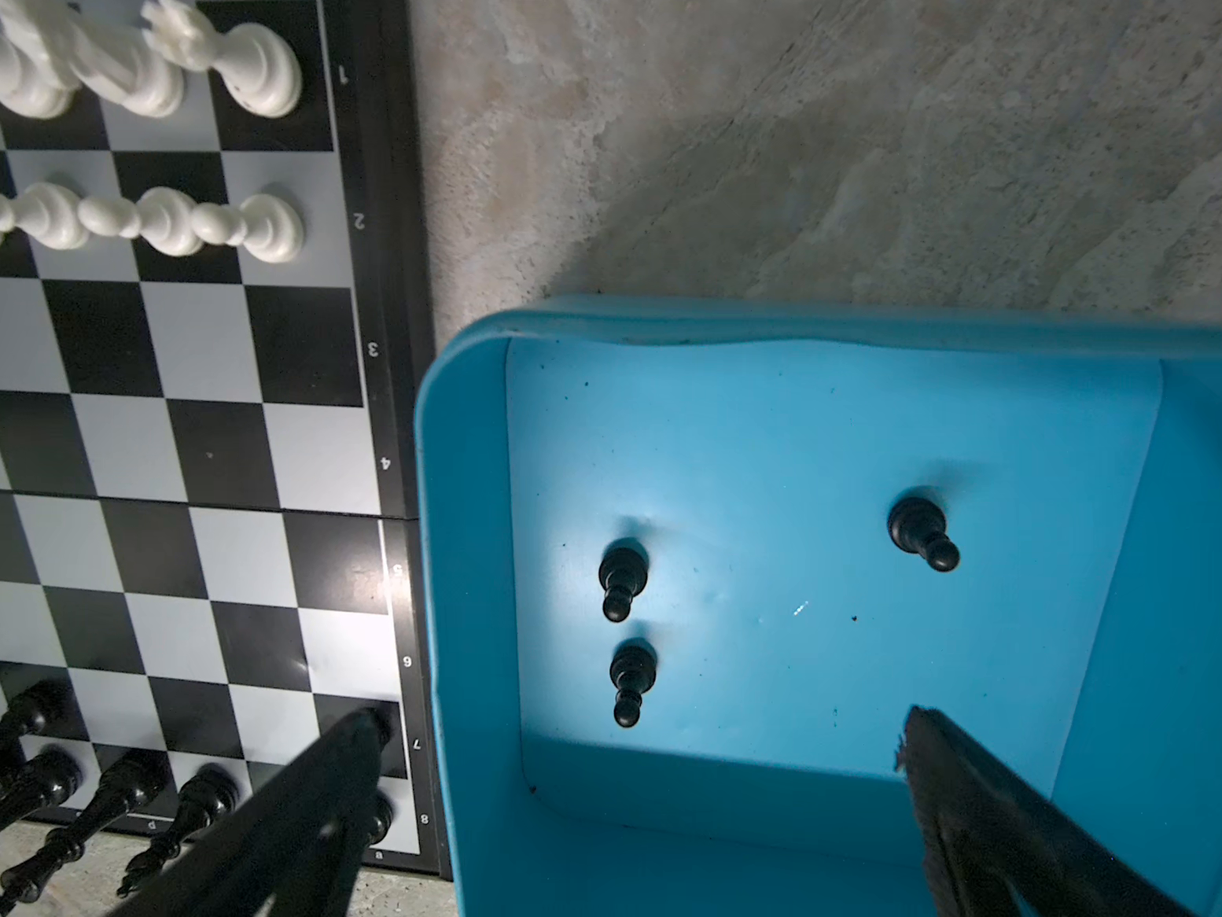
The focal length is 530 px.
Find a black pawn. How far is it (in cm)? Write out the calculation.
Position in the image: (918, 521)
Edges: (891, 510), (960, 552)
Apparent size = √((960 − 891)² + (552 − 510)²) = 81 px
Real size ≈ 2.1 cm
Depth = focal length × real size / apparent size = 530 × 2.1 / 81 = 13.7 cm
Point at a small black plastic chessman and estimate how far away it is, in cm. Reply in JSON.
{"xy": [47, 781], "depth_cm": 19.8}
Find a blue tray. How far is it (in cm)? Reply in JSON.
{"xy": [1138, 639], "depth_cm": 14.9}
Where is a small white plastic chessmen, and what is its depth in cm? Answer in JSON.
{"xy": [252, 57], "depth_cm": 12.2}
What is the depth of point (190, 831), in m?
0.19
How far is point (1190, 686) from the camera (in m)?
0.13
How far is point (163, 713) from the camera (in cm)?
19.3
